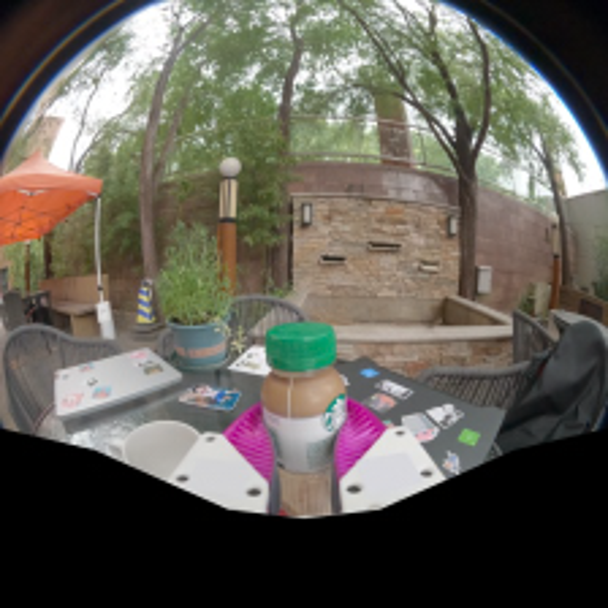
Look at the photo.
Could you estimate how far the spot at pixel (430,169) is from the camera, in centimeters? 303.1 cm
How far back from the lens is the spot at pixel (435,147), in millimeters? 2935 mm
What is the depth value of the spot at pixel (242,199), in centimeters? 255.8 cm
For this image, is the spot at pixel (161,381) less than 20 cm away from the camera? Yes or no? no
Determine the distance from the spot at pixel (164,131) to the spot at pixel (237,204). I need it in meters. 2.300 m
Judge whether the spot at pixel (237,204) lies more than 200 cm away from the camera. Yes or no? yes
